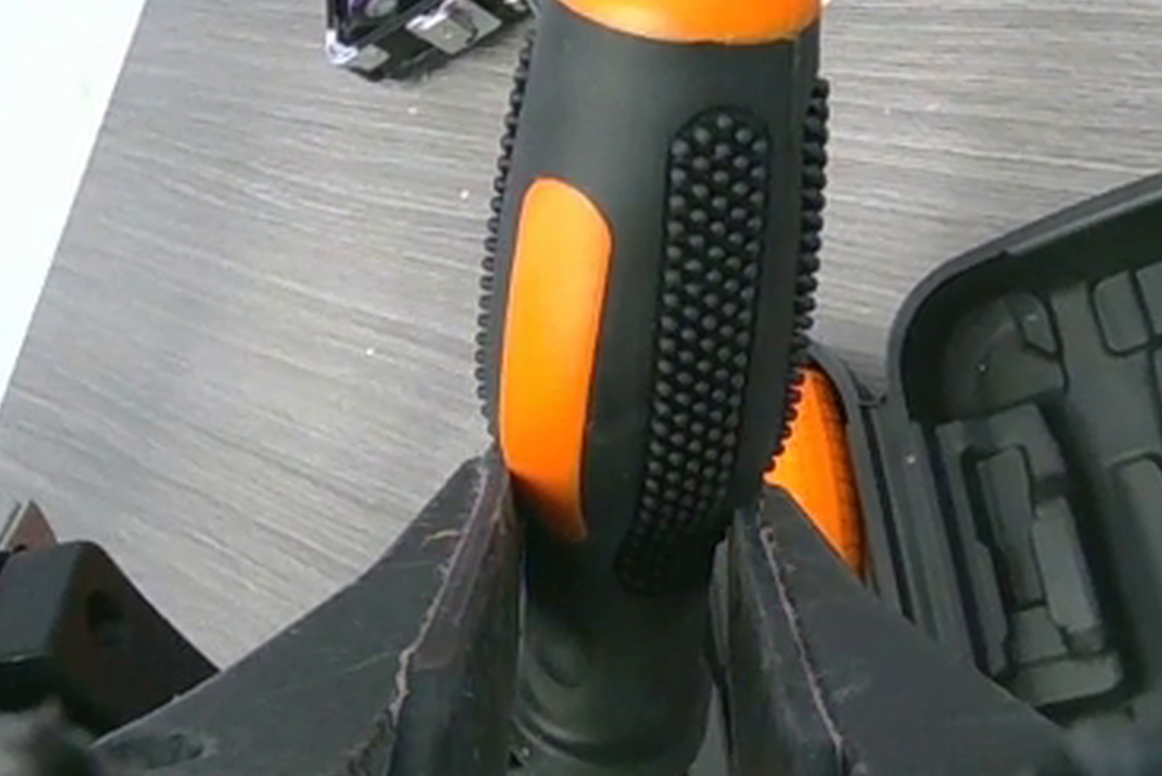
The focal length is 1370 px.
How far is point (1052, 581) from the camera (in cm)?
33.1
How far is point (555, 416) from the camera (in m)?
0.12
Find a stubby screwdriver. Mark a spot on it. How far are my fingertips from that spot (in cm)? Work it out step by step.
Where the fingertips would meet: at (625, 508), depth ≈ 14.9 cm
Stubby screwdriver: at (660, 166), depth ≈ 11.4 cm
Forward = object depth - fingertip depth = 11.4 - 14.9 = -3.5 cm
Right of the fingertips ≈ 0.4 cm
Down from the fingertips ≈ -3.2 cm
Total distance = sqrt(forward^2 + right^2 + down^2) = sqrt((-3.5)^2 + 0.4^2 + (-3.2)^2) = 4.8 cm
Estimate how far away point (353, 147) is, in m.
0.58
